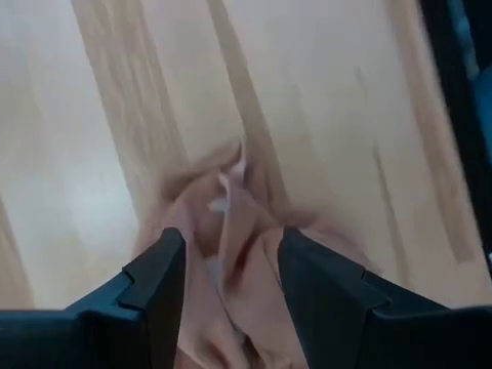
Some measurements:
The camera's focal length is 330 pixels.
Question: The pale pink cloth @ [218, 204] closer than 20 cm to the fingertips?
Answer: Yes

